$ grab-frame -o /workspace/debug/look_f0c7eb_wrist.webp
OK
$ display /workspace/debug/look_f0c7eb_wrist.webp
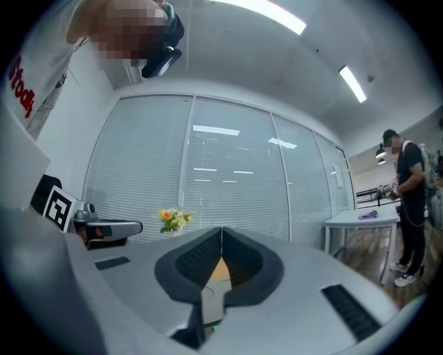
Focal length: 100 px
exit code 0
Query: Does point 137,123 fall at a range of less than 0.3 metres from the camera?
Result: Nope.
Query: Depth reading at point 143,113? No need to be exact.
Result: Approx. 0.88 metres.
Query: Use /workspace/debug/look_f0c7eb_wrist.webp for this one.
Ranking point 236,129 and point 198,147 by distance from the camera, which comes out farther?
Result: Point 236,129.
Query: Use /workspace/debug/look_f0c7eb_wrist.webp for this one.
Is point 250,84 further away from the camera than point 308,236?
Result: Yep.
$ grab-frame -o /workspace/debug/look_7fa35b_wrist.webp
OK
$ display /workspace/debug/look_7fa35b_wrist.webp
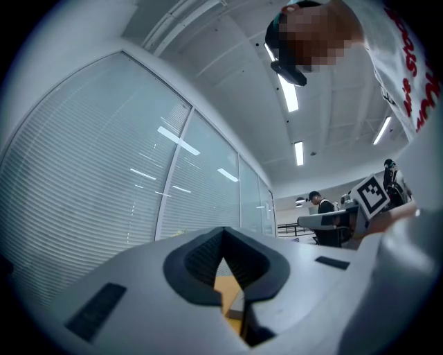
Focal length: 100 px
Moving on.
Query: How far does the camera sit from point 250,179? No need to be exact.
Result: Approx. 2.03 metres.
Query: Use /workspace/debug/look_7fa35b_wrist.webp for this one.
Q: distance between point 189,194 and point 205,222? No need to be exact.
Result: Approx. 0.29 metres.
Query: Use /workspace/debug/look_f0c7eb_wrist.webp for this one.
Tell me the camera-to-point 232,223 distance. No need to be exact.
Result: Approx. 0.81 metres.
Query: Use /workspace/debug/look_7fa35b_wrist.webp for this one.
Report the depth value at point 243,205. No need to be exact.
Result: Approx. 1.50 metres.
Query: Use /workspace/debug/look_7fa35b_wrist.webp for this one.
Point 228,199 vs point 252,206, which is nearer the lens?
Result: Point 228,199.
